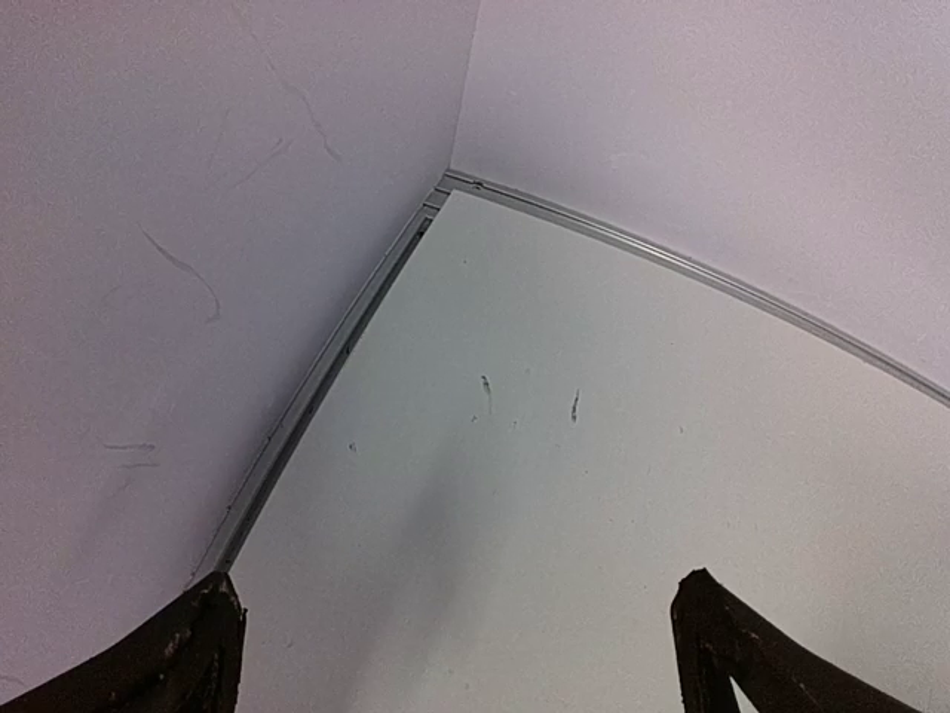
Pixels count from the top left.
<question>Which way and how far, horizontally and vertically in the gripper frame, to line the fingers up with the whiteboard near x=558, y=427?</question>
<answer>right by 62mm and down by 101mm</answer>
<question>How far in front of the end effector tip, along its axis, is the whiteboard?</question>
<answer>210mm</answer>
